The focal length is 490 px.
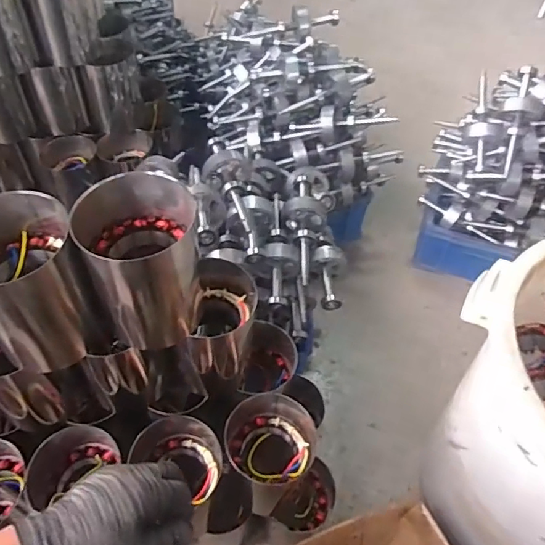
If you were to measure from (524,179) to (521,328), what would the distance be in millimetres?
416

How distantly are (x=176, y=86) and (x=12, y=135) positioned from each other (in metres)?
0.476

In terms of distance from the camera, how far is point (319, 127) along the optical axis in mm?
1004

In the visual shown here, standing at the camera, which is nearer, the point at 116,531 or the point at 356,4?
the point at 116,531

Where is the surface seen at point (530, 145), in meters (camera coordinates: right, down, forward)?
(0.508, -0.255, 1.030)

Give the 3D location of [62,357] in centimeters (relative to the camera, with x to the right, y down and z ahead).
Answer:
(-23.7, 9.5, 53.5)

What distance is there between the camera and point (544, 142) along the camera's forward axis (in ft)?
3.477

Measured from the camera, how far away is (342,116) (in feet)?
3.472

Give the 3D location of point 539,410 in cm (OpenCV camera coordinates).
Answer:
(27.3, 14.3, 54.4)

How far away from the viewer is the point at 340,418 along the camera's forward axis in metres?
1.008

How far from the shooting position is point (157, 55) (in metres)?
1.306

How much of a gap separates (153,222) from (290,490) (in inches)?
17.62

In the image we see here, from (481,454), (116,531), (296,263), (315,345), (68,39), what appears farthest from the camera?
(315,345)

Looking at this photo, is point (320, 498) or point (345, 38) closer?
point (320, 498)

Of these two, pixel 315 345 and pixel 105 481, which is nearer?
pixel 105 481

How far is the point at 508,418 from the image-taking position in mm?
602

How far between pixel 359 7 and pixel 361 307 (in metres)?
1.730

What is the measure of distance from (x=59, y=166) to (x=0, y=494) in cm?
65.6

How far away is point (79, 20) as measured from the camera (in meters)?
0.904

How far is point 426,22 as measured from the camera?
7.083 feet

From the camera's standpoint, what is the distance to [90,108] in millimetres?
1025

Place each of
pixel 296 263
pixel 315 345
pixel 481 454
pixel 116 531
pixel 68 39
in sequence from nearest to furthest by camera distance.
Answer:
1. pixel 116 531
2. pixel 481 454
3. pixel 296 263
4. pixel 68 39
5. pixel 315 345

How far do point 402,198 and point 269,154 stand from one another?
431 millimetres
